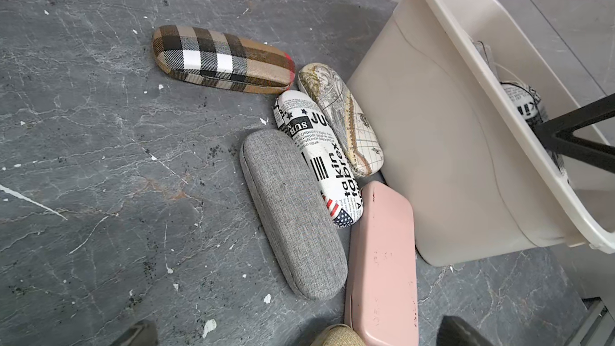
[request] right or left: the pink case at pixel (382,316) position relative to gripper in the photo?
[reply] right
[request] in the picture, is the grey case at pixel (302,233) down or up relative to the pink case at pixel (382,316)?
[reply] up
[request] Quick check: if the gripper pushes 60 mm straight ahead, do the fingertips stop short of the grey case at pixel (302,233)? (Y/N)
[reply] Y
